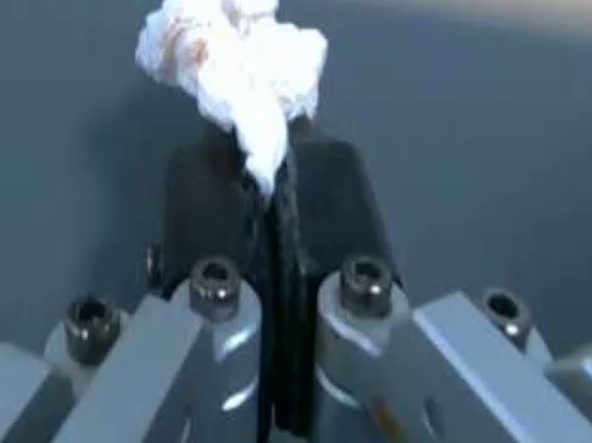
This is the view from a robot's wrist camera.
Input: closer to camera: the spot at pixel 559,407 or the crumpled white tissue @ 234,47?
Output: The spot at pixel 559,407.
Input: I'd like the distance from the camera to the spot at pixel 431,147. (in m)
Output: 0.154 m.
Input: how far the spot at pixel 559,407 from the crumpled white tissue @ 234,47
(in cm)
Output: 7.7 cm.
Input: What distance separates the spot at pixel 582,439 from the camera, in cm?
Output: 7.2 cm.
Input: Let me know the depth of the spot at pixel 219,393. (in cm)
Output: 9.0 cm.
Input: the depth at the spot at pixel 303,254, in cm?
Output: 10.2 cm.
